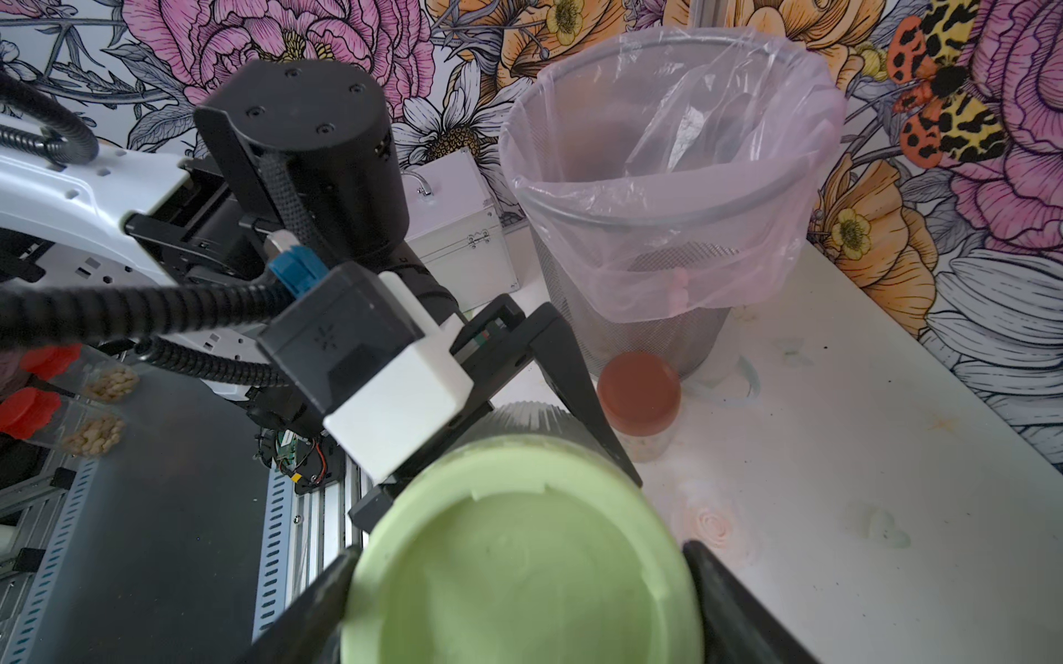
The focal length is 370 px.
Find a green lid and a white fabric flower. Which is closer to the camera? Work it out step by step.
Green lid: pixel (522, 561), depth ≈ 8.4 cm
White fabric flower: pixel (433, 132), depth ≈ 59.9 cm
Compare the depths: 8.4 < 59.9
Closer: green lid
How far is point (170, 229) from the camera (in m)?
0.195
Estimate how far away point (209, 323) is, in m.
0.090
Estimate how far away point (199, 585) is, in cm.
48.5
